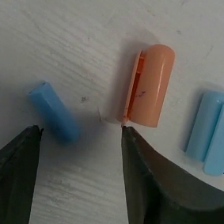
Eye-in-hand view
The real width of the orange cap at <149, 85> is roughly 18 millimetres.
To grasp the blue pen cap at <53, 113>, the gripper must open about 13 millimetres.
The estimate for the length of the blue pen cap at <53, 113> is 33 millimetres.
The real-world length of the orange cap at <149, 85> comes to approximately 40 millimetres.
The vector from the light blue cap at <214, 130> to the orange cap at <149, 85> has a length of 50 millimetres.
